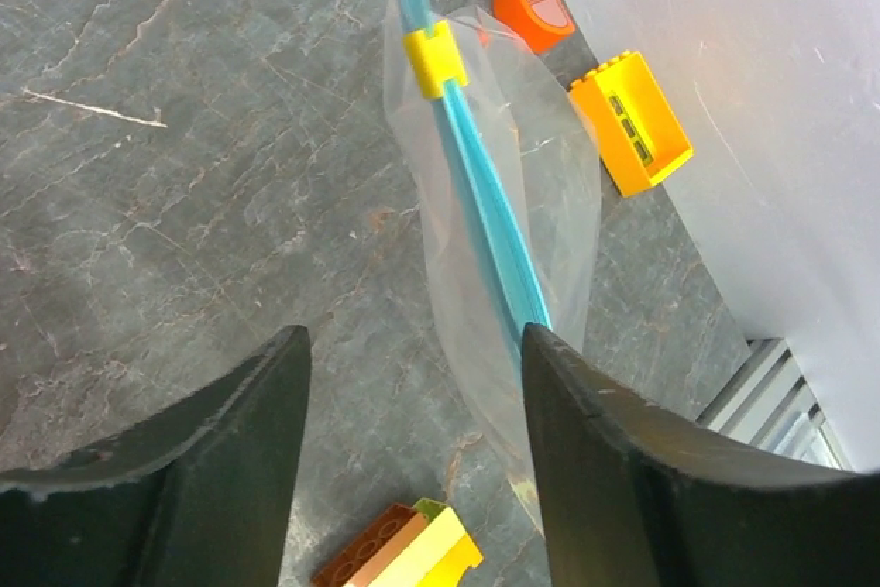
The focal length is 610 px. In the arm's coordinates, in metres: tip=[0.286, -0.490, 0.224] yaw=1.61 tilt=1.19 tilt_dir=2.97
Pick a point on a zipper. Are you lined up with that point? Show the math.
Zipper: at (488, 198)
Where the gripper would land if lowered straight down: (235, 387)
Gap right in the picture ~ 0.012 m
Gap up in the picture ~ 0.034 m
Picture right, in the arm's axes = (cos(yaw), sin(yaw)) = (cos(1.61), sin(1.61)) = (-0.039, 0.999)
Picture up, in the arm's axes = (-sin(yaw), cos(yaw)) = (-0.999, -0.039)
Move = gap right * picture right + gap up * picture up = 0.012 * (-0.039, 0.999) + 0.034 * (-0.999, -0.039) = (-0.034, 0.011) m
Goal = tip + move = (0.286, -0.490) + (-0.034, 0.011) = (0.252, -0.479) m
Distance to move = sqrt((-0.034)**2 + 0.011**2) = 0.036 m
Lined up (within 0.02 m)? 0.036 >= 0.02, so no
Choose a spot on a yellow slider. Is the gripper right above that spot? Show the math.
Yellow slider: at (435, 59)
Where the gripper would land if lowered straight down: (235, 387)
Gap right in the picture ~ -0.007 m (as if seen from straight overhead; perspective puts the point's pixel right of the landing spot)
Gap up in the picture ~ 0.062 m
Picture right, in the arm's axes = (cos(yaw), sin(yaw)) = (cos(1.61), sin(1.61)) = (-0.039, 0.999)
Picture up, in the arm's axes = (-sin(yaw), cos(yaw)) = (-0.999, -0.039)
Move = gap right * picture right + gap up * picture up = -0.007 * (-0.039, 0.999) + 0.062 * (-0.999, -0.039) = (-0.062, -0.009) m
Goal = tip + move = (0.286, -0.490) + (-0.062, -0.009) = (0.224, -0.499) m
Distance to move = sqrt((-0.062)**2 + (-0.009)**2) = 0.063 m
Lined up (within 0.02 m)? 0.063 >= 0.02, so no
